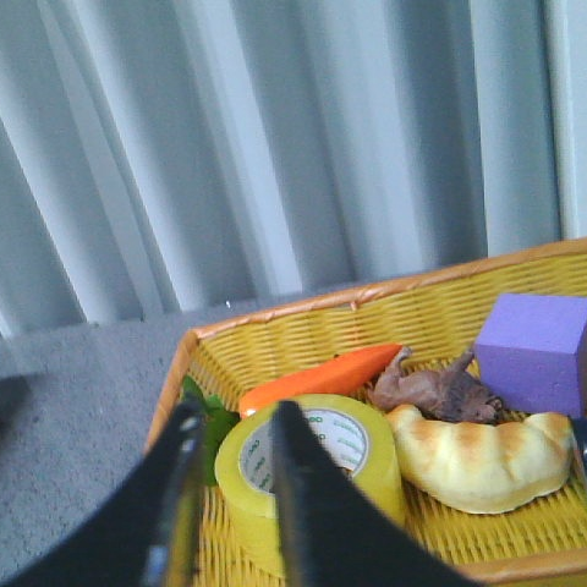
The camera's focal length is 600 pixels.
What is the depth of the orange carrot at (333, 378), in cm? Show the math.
True size ≈ 12.8 cm
Opposite edges: (240, 413), (393, 356)
Size in the image = √((393 − 240)² + (413 − 356)²) = 163 px
Distance from the camera = focal length × true size / size in the image = 600 × 12.8 / 163 = 47.1 cm
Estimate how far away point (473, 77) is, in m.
0.594
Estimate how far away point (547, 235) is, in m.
0.626
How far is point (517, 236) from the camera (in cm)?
63.1
